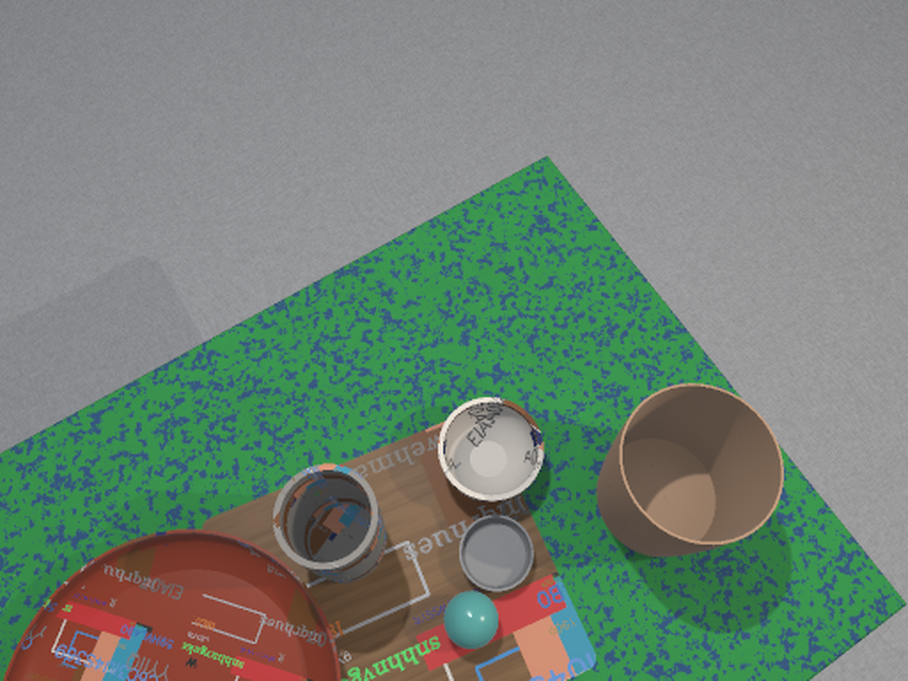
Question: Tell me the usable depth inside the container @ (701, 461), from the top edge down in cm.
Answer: 12.4

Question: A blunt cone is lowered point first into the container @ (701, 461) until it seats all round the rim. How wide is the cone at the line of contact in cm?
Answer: 11.1

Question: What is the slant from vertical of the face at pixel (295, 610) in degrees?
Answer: 65

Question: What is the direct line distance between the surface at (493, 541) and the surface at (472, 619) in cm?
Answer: 7.6

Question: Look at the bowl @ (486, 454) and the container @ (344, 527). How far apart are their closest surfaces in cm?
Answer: 6.0

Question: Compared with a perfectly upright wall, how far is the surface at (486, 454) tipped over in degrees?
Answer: 90

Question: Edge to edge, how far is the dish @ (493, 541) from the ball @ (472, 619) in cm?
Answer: 0.5

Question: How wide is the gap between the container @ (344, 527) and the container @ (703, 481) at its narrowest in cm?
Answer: 17.1

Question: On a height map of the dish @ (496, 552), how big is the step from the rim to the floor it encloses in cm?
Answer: 1.2

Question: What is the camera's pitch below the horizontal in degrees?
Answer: 68

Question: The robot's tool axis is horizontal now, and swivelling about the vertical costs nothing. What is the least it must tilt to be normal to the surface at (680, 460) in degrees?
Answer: 89

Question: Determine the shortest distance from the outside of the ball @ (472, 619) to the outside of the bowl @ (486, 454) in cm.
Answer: 7.0

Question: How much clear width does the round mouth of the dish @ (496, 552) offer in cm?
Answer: 5.7

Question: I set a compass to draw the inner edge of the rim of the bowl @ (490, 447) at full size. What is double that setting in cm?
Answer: 7.8

